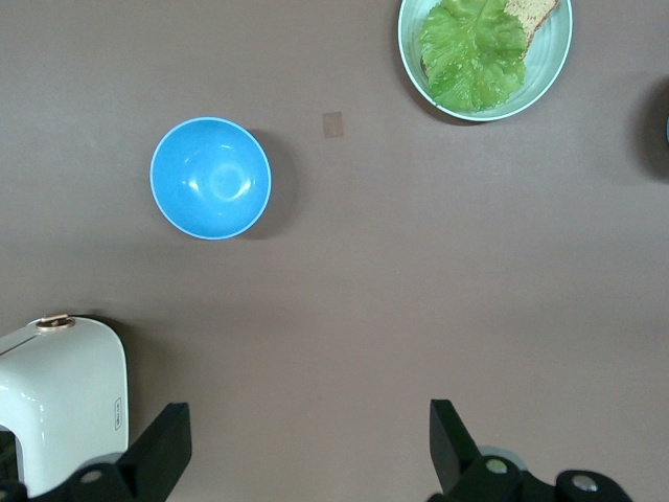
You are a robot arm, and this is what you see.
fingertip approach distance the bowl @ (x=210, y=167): 33.7 cm
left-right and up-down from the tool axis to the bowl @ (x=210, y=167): Left 14.4 cm / up 13.9 cm
